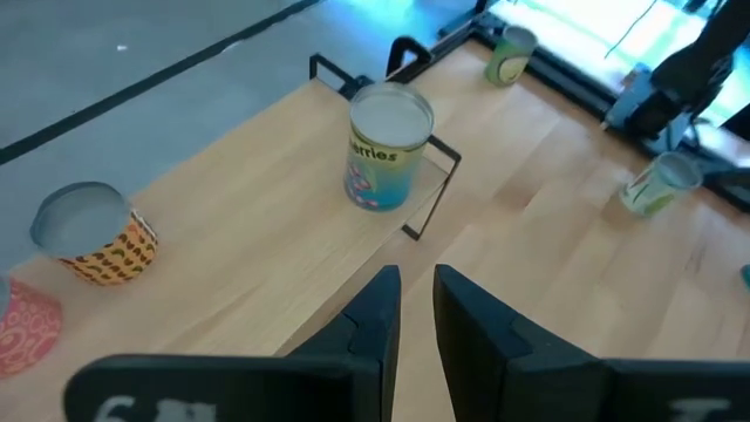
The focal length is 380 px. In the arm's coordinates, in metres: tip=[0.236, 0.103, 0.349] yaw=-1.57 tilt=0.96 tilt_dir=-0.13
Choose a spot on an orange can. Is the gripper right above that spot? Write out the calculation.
Orange can: pixel (89, 230)
Spot straight below the gripper: (325, 418)
Error right in the image ~ -0.188 m
Error up in the image ~ 0.093 m
Image right, in the arm's axes = (cos(yaw), sin(yaw)) = (cos(-1.57), sin(-1.57)) = (0.001, -1.000)
Image up, in the arm's axes = (-sin(yaw), cos(yaw)) = (1.000, 0.001)
Move = error right * image right + error up * image up = -0.188 * (0.001, -1.000) + 0.093 * (1.000, 0.001) = (0.093, 0.188) m
Target = tip + move = (0.236, 0.103) + (0.093, 0.188) = (0.329, 0.291) m
Distance to move = sqrt(0.093**2 + 0.188**2) = 0.210 m
Lined up (within 0.02 m)? 0.210 >= 0.02, so no
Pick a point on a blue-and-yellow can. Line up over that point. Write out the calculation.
Blue-and-yellow can: pixel (391, 116)
Spot straight below the gripper: (325, 418)
Error right in the image ~ 0.019 m
Error up in the image ~ 0.188 m
Image right, in the arm's axes = (cos(yaw), sin(yaw)) = (cos(-1.57), sin(-1.57)) = (0.001, -1.000)
Image up, in the arm's axes = (-sin(yaw), cos(yaw)) = (1.000, 0.001)
Move = error right * image right + error up * image up = 0.019 * (0.001, -1.000) + 0.188 * (1.000, 0.001) = (0.188, -0.019) m
Target = tip + move = (0.236, 0.103) + (0.188, -0.019) = (0.424, 0.084) m
Distance to move = sqrt(0.188**2 + (-0.019)**2) = 0.189 m
Lined up already (within 0.02 m)? 0.189 >= 0.02, so no
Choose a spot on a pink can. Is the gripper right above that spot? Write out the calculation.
Pink can: pixel (29, 310)
Spot straight below the gripper: (325, 418)
Error right in the image ~ -0.213 m
Error up in the image ~ 0.041 m
Image right, in the arm's axes = (cos(yaw), sin(yaw)) = (cos(-1.57), sin(-1.57)) = (0.001, -1.000)
Image up, in the arm's axes = (-sin(yaw), cos(yaw)) = (1.000, 0.001)
Move = error right * image right + error up * image up = -0.213 * (0.001, -1.000) + 0.041 * (1.000, 0.001) = (0.041, 0.213) m
Target = tip + move = (0.236, 0.103) + (0.041, 0.213) = (0.277, 0.316) m
Distance to move = sqrt(0.041**2 + 0.213**2) = 0.217 m
Lined up (within 0.02 m)? 0.217 >= 0.02, so no
